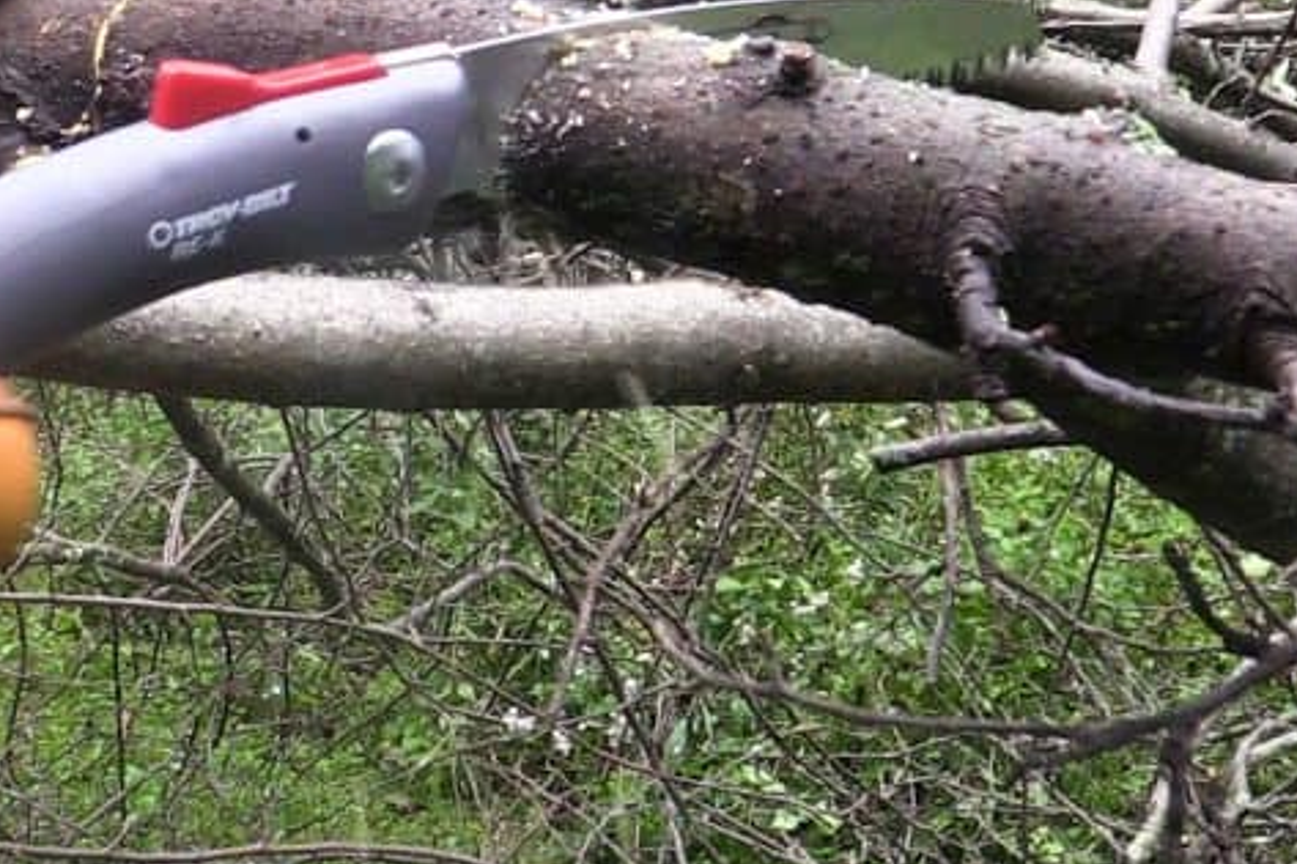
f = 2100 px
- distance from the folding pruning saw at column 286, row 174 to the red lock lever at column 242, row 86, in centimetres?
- Around 1.8 centimetres.
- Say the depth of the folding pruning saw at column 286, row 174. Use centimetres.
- About 39.3 centimetres.
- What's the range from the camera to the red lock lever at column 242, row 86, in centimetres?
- Looks like 39.3 centimetres.
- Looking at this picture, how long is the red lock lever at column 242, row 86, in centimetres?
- About 4.4 centimetres.
